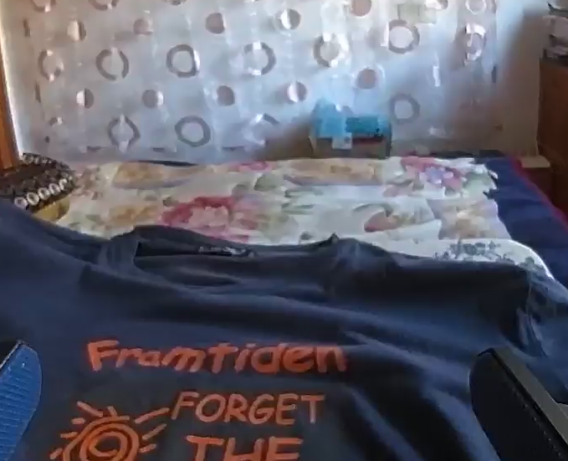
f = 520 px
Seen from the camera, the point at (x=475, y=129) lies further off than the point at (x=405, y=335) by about 68.5 inches.
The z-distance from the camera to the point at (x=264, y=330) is 14.9 inches.
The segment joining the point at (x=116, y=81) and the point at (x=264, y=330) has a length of 78.0 inches.
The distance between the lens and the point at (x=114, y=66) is 81.0 inches.
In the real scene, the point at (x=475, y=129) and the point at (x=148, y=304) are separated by 78.3 inches, point to point.
